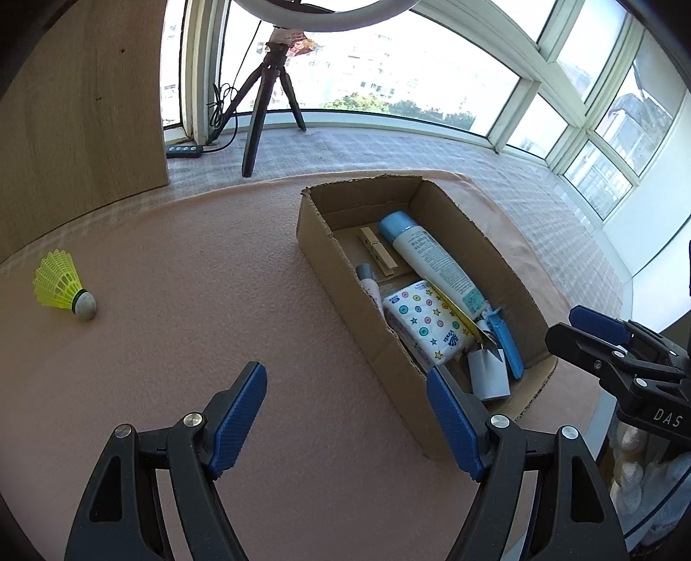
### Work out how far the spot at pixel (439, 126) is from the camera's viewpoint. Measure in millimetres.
623 millimetres

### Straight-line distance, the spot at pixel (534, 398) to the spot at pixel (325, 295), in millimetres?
208 millimetres

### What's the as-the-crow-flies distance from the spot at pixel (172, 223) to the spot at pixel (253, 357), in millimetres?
186 millimetres

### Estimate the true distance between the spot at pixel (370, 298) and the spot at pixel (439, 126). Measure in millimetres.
707 millimetres

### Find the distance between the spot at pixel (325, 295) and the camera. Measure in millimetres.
248 millimetres

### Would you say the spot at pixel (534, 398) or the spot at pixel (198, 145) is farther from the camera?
the spot at pixel (198, 145)

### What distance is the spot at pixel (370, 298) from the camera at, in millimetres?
177 millimetres

